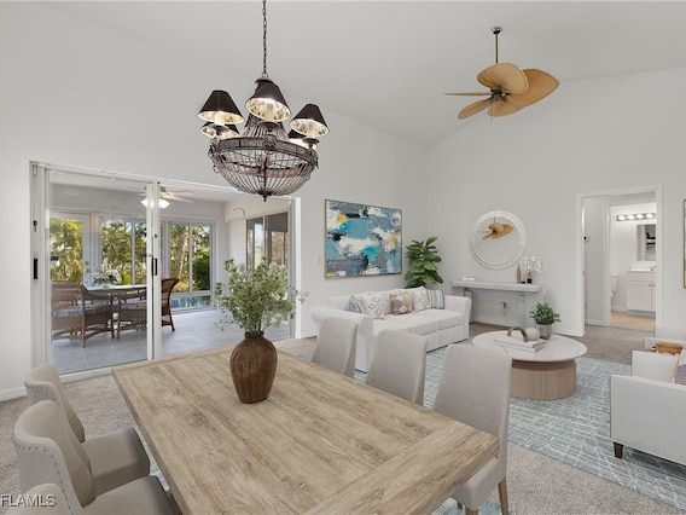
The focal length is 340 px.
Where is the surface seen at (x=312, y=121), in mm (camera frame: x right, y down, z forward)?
(-201, -914, 2328)

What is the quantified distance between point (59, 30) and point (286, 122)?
260 centimetres

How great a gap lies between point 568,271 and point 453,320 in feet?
7.55

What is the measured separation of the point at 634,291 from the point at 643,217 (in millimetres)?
1674

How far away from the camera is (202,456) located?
1.11m

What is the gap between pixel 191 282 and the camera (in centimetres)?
908

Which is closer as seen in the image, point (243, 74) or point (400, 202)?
point (243, 74)

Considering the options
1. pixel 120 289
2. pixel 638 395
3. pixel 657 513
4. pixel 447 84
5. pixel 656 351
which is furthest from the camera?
pixel 447 84

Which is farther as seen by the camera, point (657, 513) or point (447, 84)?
point (447, 84)

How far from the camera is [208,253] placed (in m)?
9.53

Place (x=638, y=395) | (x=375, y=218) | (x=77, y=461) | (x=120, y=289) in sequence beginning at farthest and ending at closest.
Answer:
(x=375, y=218)
(x=120, y=289)
(x=638, y=395)
(x=77, y=461)

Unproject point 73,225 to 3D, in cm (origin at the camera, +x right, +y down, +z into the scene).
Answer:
(-293, -35, 391)

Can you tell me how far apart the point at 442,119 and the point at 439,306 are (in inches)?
140

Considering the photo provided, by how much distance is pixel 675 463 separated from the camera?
209 centimetres

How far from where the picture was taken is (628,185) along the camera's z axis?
5.01 metres

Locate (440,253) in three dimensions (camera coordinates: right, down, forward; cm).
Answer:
(211, -9, 733)

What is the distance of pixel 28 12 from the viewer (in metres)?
3.49

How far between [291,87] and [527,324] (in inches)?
213

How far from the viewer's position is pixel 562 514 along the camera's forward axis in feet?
5.67

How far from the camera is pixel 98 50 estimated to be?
3838 millimetres

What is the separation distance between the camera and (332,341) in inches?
93.5

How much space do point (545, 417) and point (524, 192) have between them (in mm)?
4448

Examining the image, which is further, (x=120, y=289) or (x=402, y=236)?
(x=402, y=236)
